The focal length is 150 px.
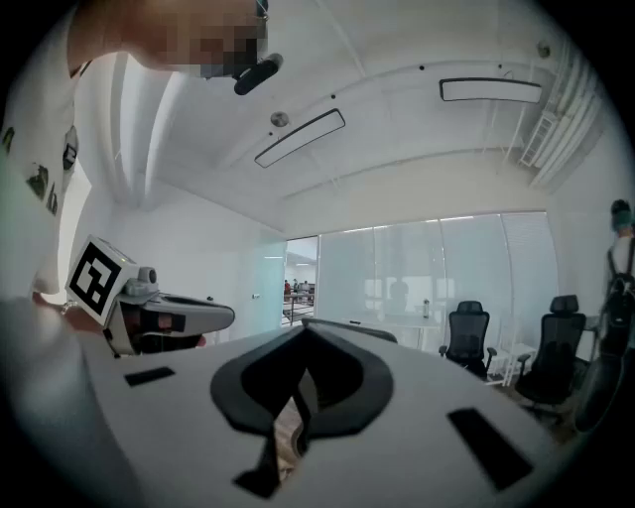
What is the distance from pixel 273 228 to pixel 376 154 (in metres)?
2.66

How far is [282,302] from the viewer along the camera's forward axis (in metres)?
3.40

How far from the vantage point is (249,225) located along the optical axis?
3.01 metres

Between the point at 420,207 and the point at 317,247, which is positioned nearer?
the point at 420,207

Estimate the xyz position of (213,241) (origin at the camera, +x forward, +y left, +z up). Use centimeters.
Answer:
(241.7, 180.0, 20.0)

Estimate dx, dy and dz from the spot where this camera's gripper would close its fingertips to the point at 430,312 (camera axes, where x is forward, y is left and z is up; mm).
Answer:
(1700, -1726, -825)

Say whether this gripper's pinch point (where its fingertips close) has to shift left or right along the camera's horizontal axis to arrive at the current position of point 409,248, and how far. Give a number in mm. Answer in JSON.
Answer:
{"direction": "right", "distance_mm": 1565}

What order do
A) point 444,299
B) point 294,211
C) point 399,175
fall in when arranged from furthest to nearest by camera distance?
point 294,211 → point 399,175 → point 444,299

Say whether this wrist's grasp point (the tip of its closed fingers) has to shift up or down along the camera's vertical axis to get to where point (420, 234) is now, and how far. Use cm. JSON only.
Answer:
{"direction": "up", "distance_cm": 34.8}

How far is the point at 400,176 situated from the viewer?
2.47m

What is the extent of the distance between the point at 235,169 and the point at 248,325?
124.94 inches

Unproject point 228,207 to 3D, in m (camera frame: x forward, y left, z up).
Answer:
(2.676, 1.679, 0.888)

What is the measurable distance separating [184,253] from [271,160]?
2.00 metres

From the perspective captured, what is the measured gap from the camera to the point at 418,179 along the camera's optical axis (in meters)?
2.27

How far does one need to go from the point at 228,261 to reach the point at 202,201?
3.952 ft

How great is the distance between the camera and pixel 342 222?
2.98m

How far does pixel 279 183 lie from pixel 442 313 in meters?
3.90

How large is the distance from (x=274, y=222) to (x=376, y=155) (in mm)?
2609

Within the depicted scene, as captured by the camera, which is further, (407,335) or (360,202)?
(360,202)

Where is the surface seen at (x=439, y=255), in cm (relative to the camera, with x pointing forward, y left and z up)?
(191.0, -192.1, -4.3)

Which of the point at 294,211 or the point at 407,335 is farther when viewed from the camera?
the point at 294,211

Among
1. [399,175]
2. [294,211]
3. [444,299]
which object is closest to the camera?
[444,299]

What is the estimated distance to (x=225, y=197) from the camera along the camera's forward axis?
2.64 meters

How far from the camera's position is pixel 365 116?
1600mm

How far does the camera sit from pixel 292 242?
377.8 cm

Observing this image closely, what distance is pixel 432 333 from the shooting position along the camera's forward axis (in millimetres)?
1647

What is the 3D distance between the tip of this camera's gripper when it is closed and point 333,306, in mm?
2822
